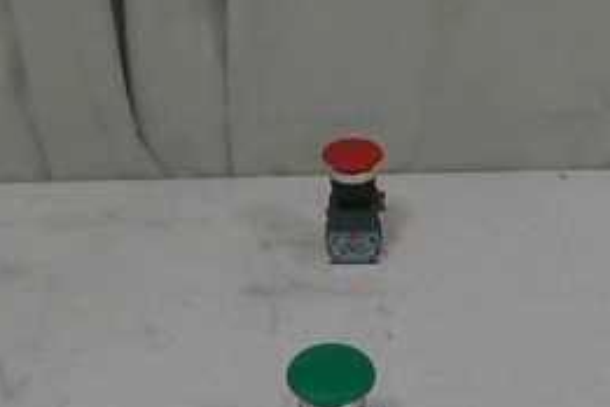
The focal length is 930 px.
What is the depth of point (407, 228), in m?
0.64
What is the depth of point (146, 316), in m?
0.56
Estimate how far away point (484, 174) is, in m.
0.70
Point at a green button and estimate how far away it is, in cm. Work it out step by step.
Pixel: (330, 375)
Opposite edges: (288, 376), (375, 376)
Size in pixels = 375 - 288 = 87 px
Actual size ≈ 3.7 cm
Depth = focal length × actual size / size in pixels = 930 × 3.7 / 87 = 39.6 cm
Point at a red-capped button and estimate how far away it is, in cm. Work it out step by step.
Pixel: (351, 157)
Opposite edges: (323, 156), (382, 156)
Size in pixels = 382 - 323 = 59 px
Actual size ≈ 3.6 cm
Depth = focal length × actual size / size in pixels = 930 × 3.6 / 59 = 56.7 cm
